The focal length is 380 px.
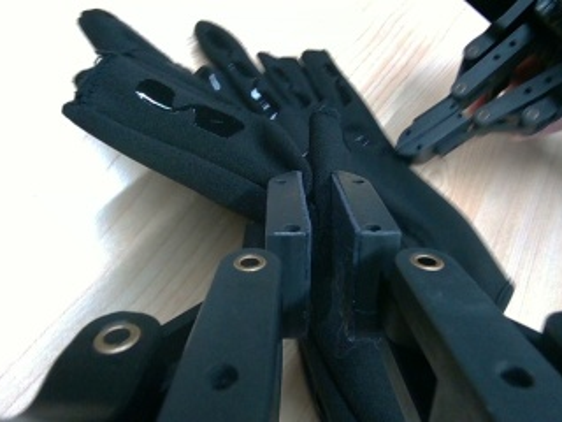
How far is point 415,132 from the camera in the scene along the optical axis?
21.1 cm

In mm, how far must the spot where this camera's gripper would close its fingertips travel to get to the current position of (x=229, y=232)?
73

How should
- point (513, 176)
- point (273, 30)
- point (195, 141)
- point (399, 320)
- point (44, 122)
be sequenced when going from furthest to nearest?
point (513, 176)
point (273, 30)
point (44, 122)
point (195, 141)
point (399, 320)

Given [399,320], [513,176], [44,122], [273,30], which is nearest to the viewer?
[399,320]

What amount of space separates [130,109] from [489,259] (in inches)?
7.62

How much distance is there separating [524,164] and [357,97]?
0.158 meters

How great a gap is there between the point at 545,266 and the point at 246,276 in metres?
0.250

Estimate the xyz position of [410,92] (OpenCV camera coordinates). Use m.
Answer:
(0.095, -0.087, 0.279)

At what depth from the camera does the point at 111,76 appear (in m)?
0.141

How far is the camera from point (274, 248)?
0.084 metres

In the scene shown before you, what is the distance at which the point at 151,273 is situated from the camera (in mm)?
154

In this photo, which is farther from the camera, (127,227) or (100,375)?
(127,227)

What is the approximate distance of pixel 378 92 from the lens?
0.865 ft

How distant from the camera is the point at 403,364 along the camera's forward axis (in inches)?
2.91

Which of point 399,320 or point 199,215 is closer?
point 399,320

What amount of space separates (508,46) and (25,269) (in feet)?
0.818

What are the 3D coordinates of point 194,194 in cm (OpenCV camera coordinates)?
(-4.0, -0.8, 17.6)

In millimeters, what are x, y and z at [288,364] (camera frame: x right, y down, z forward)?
(3, 63, 156)

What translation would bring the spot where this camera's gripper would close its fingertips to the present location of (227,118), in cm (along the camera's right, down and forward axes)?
(-3.4, -3.9, 4.4)

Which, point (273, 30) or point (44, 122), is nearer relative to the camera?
point (44, 122)

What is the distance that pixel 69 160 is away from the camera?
0.162 m

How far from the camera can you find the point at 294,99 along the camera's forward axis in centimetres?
21.3

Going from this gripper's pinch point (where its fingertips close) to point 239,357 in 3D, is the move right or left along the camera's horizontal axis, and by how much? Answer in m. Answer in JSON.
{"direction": "left", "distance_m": 0.018}

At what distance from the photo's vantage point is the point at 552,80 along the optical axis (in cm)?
18.6

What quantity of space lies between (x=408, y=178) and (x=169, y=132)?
13.6 cm

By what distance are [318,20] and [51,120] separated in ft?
0.635

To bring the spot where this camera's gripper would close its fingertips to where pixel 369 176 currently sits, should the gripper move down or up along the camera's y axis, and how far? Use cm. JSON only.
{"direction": "up", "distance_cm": 2.0}
